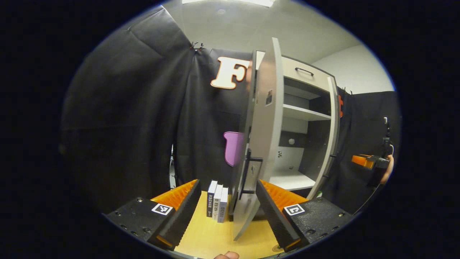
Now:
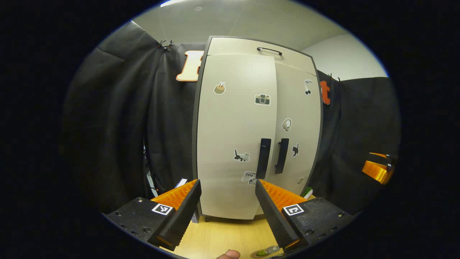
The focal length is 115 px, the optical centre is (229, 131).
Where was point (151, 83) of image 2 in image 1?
[184, 85]
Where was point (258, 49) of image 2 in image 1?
[296, 69]
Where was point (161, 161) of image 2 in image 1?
[188, 163]
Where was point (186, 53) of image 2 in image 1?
[219, 59]
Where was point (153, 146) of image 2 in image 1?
[182, 148]
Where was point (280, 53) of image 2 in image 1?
[312, 74]
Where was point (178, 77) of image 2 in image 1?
[213, 83]
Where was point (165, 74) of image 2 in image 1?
[197, 78]
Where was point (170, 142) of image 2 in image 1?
[199, 145]
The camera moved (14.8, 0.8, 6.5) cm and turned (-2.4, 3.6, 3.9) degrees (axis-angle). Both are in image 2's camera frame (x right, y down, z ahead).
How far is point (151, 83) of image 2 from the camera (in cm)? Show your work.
Match in image 1: (184, 85)
Lens distortion: too large to triangulate
Depth ≈ 56.0 cm
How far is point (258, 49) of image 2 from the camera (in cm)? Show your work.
Match in image 1: (296, 69)
Lens distortion: too large to triangulate
Depth ≈ 34.4 cm
